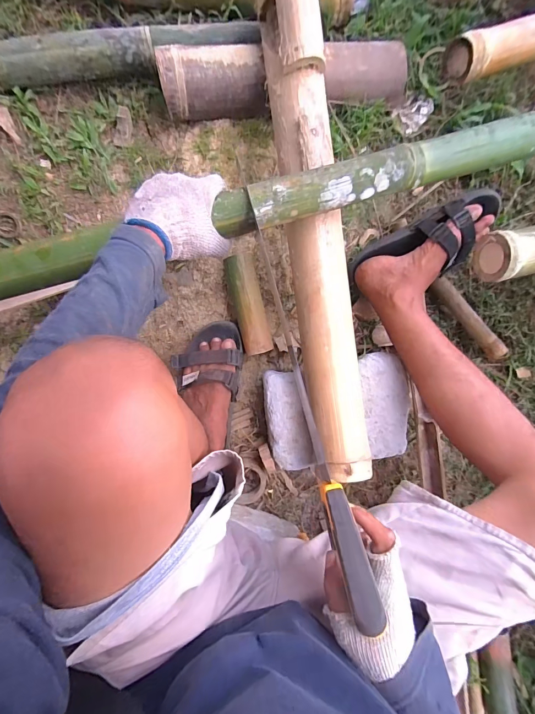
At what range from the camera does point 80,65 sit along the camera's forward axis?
596mm

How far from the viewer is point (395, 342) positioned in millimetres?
589

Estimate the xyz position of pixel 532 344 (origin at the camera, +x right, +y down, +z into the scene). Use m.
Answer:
(0.516, -0.025, 0.661)

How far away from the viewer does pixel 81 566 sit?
0.20 metres

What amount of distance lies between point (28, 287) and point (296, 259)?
376mm

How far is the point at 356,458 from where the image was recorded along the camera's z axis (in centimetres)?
51.8

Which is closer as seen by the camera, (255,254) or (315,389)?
(315,389)

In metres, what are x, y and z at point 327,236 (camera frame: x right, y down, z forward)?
(0.090, -0.183, 0.514)

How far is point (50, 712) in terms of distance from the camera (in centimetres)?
15.8

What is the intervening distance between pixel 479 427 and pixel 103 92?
0.88 metres

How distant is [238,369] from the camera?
0.64m

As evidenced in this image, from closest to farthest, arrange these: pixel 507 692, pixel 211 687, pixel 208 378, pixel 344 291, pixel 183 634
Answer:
pixel 211 687 → pixel 183 634 → pixel 344 291 → pixel 208 378 → pixel 507 692

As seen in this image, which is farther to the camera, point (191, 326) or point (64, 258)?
point (191, 326)

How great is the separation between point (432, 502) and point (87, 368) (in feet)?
1.60

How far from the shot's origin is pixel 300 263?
1.723 ft

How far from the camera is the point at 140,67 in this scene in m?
0.60

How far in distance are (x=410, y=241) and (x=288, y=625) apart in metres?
0.59

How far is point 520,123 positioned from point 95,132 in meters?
0.70

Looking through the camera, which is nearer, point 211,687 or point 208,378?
point 211,687

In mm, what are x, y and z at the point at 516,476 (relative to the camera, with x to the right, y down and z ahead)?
(316, 152, 431)

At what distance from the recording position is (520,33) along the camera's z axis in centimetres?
51.2

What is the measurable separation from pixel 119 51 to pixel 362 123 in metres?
0.45

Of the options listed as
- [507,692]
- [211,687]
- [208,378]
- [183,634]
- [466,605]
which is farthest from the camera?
[507,692]
